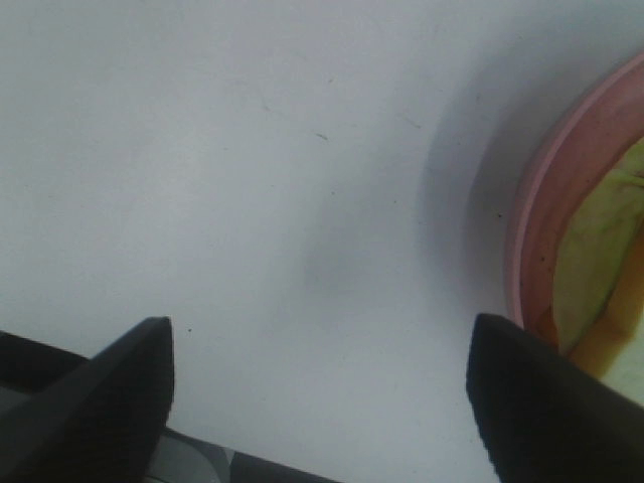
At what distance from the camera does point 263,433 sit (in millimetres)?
251

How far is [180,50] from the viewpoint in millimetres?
225

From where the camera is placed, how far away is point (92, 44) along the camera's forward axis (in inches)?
8.80

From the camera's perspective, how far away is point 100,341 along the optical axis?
24.4 cm

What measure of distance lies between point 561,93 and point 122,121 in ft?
0.66

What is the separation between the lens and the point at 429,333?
24.5cm

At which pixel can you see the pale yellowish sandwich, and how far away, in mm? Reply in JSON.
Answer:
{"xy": [593, 252], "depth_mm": 219}

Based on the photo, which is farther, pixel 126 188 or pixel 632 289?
pixel 126 188

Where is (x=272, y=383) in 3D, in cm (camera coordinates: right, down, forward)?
(-2.4, 7.9, 24.7)

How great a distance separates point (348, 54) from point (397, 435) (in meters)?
0.18

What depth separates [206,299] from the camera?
24.2 centimetres

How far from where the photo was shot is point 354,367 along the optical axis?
0.25m

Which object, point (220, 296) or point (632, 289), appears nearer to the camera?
point (632, 289)

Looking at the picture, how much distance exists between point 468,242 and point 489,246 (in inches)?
0.41

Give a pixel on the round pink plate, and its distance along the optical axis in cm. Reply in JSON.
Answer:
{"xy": [526, 217], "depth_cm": 20.8}

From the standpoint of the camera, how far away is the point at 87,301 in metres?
0.24

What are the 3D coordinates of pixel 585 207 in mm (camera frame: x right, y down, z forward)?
(116, -6, 224)

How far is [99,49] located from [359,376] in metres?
0.19

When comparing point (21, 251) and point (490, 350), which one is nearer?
point (490, 350)
